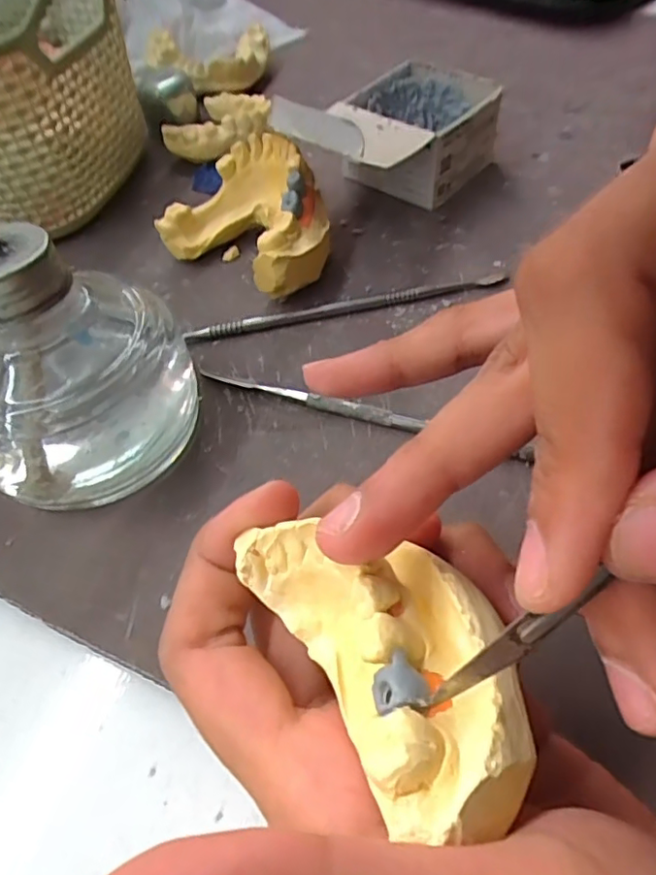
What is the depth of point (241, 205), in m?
0.23
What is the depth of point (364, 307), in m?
0.23
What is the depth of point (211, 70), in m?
0.34
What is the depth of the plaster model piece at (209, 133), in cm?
31.7
